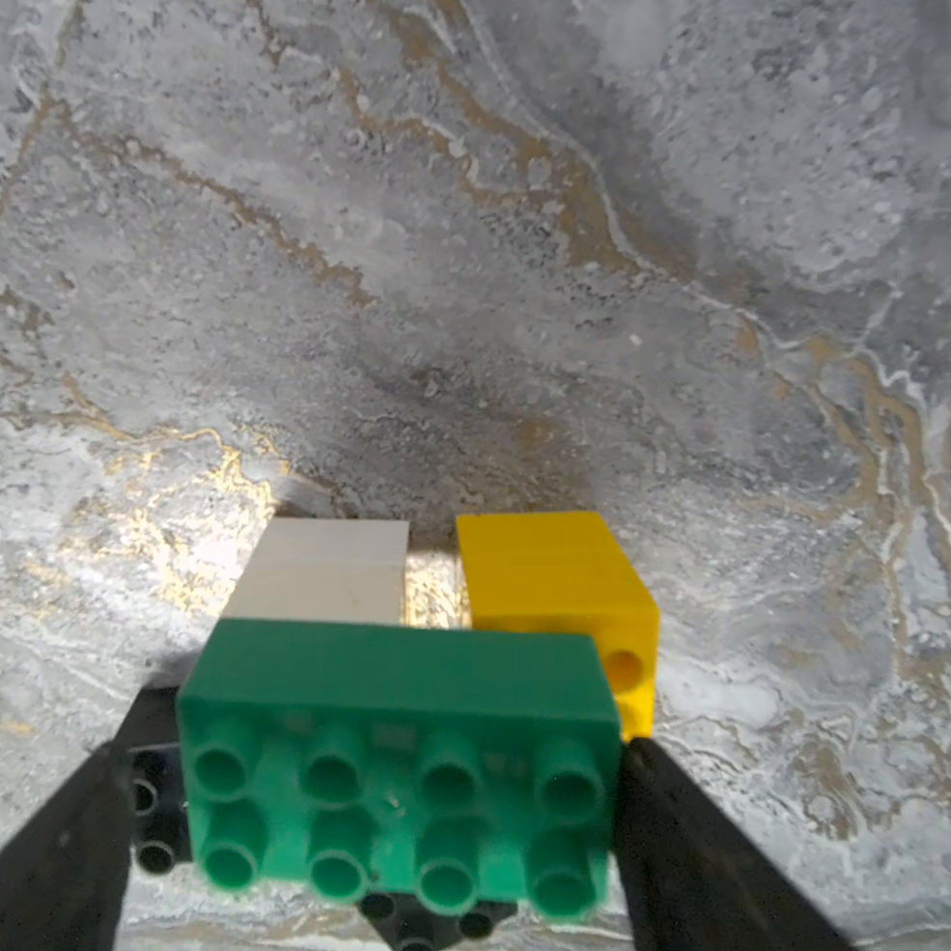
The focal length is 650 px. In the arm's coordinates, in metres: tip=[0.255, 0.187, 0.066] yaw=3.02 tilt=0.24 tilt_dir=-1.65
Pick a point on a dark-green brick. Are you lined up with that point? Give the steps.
Dark-green brick: pixel (394, 746)
Where the gripper would land: (385, 779)
Offset right in the image ≈ 0.001 m
Offset up in the image ≈ 0.010 m
Image right, in the arm's axes = (cos(yaw), sin(yaw)) = (cos(3.02), sin(3.02)) = (-0.993, 0.121)
Image up, in the arm's axes = (-sin(yaw), cos(yaw)) = (-0.121, -0.993)
Move = offset right × image right + offset up × image up = 0.001 × (-0.993, 0.121) + 0.010 × (-0.121, -0.993) = (-0.002, -0.010) m
New position = tip + move = (0.255, 0.187) + (-0.002, -0.010) = (0.253, 0.177) m
Length of the move = √((-0.002)² + (-0.010)²) = 0.010 m
Lined up (within 0.02 m)? 0.010 < 0.02, so yes
